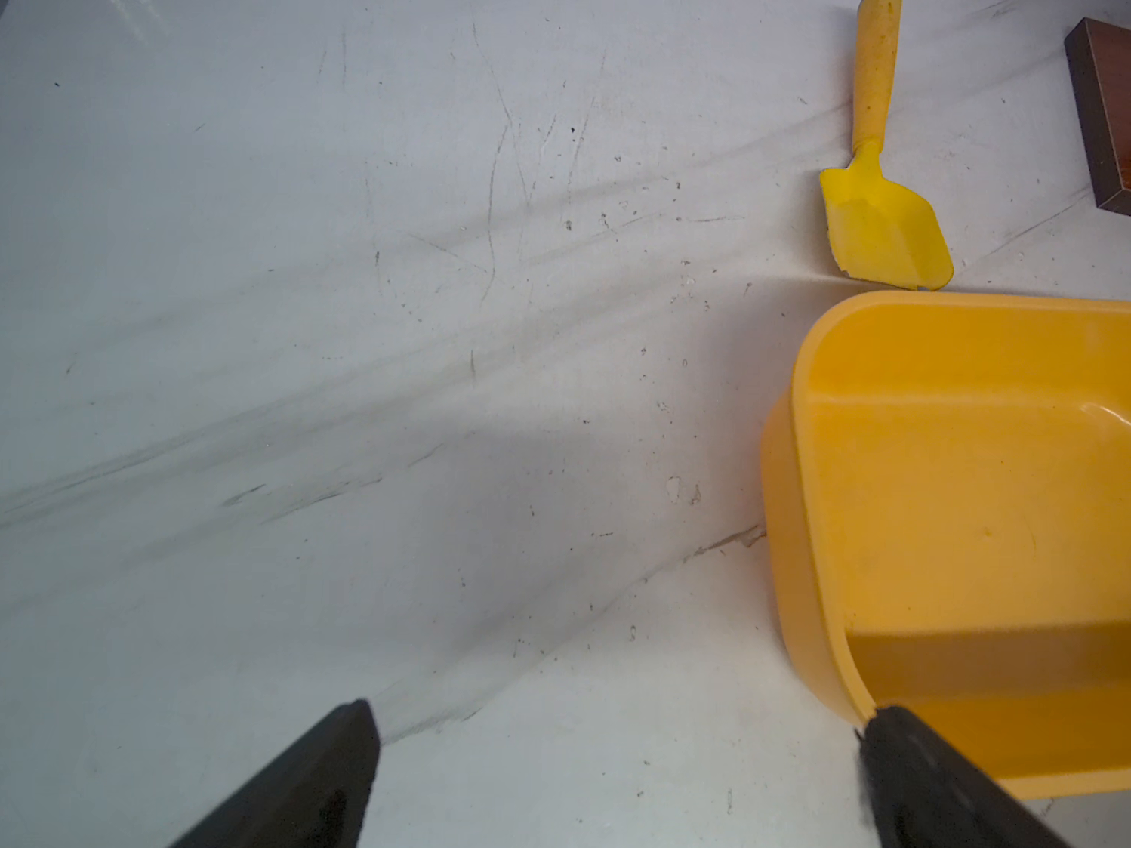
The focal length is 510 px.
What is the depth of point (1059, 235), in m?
0.319
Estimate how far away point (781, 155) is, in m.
0.307
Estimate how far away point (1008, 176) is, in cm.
32.9
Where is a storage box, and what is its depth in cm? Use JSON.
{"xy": [1012, 501], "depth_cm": 25.3}
